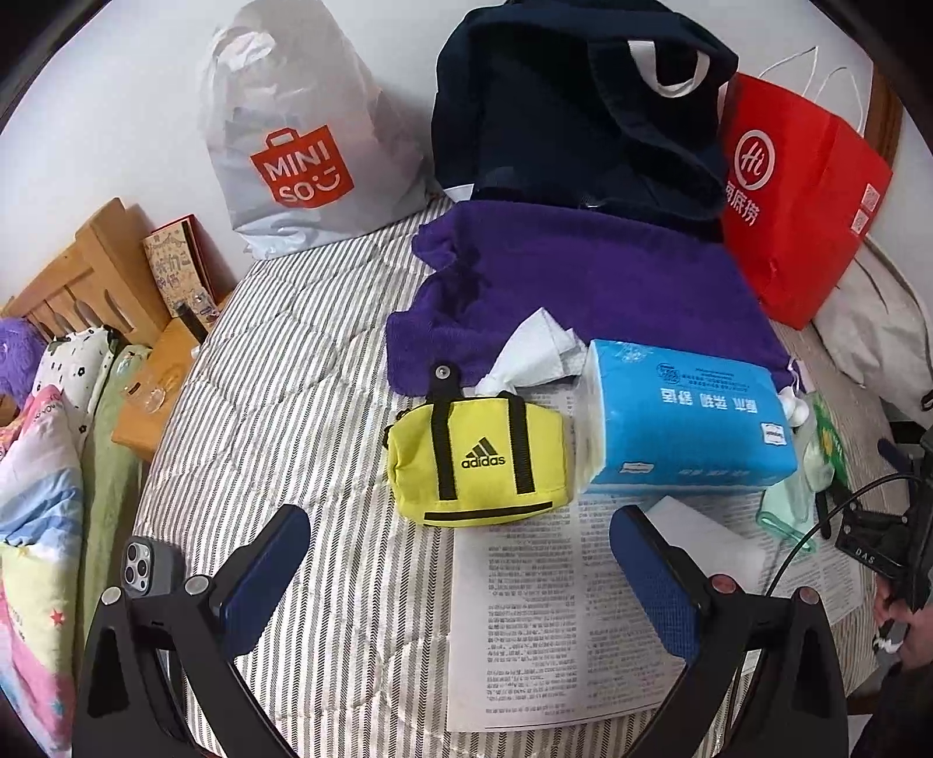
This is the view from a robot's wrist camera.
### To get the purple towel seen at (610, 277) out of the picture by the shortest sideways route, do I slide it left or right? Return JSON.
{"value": "right"}

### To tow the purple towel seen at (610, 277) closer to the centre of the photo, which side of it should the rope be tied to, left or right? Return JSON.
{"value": "left"}

